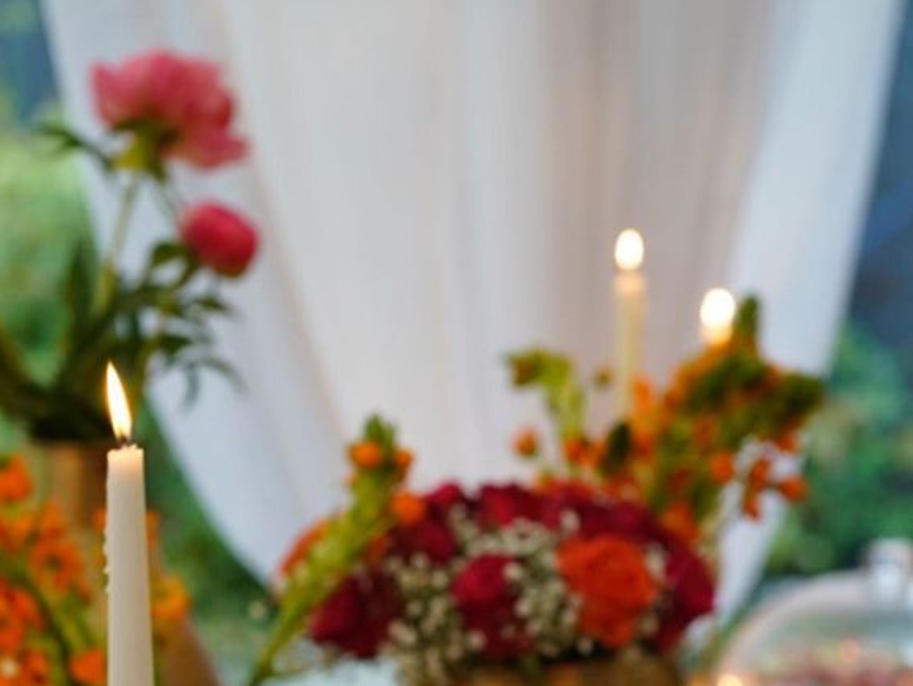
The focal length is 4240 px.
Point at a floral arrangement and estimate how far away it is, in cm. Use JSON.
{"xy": [481, 573], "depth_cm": 217.1}
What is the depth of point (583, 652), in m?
2.23
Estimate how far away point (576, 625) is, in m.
2.19
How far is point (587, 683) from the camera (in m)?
2.24
